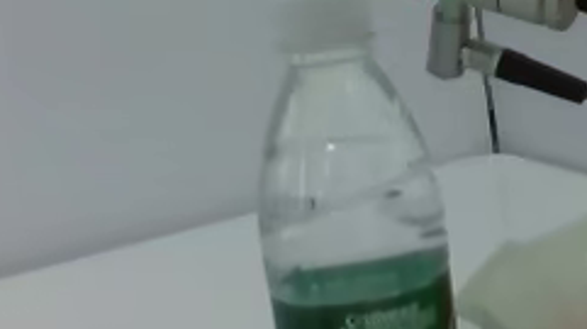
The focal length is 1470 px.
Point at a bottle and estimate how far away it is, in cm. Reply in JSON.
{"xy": [351, 196], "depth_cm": 46.5}
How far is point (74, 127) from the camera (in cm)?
86.9
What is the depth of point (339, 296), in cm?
46.2
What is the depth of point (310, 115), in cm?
47.0
